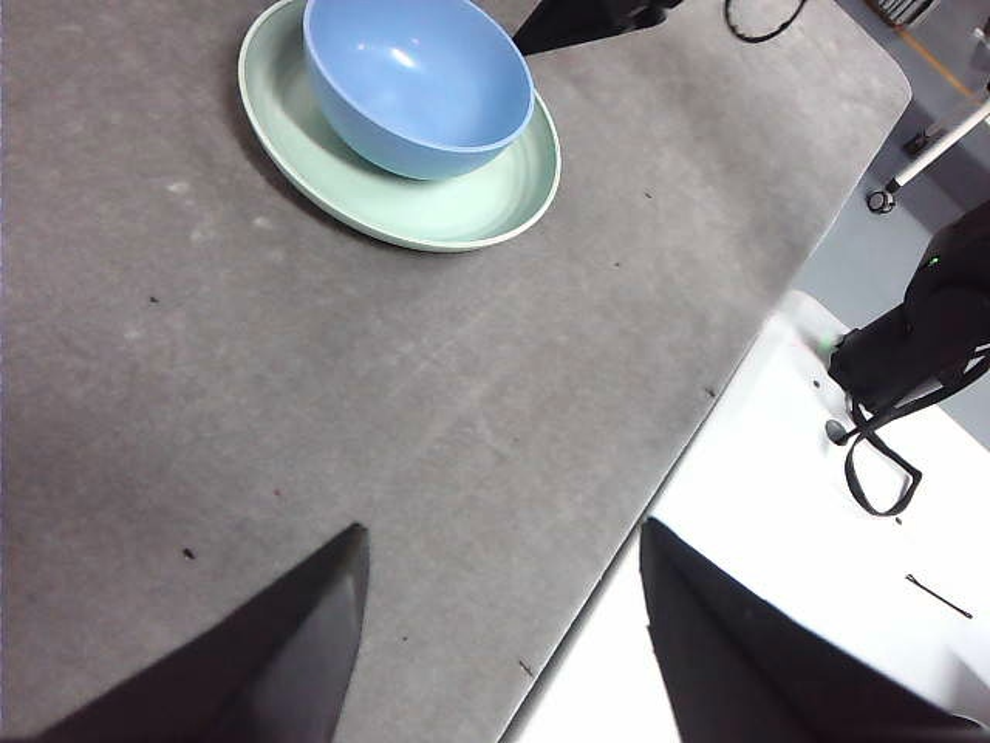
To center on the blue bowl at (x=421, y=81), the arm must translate left.
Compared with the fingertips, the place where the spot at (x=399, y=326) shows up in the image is higher.
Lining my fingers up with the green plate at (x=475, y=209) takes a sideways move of 2.1cm left.
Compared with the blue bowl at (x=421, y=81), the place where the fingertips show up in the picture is lower.
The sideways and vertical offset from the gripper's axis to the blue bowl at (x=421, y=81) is 5.7cm left and 8.8cm up.
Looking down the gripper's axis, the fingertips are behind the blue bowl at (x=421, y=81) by 39.6cm.
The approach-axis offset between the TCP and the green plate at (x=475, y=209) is 34.9cm.
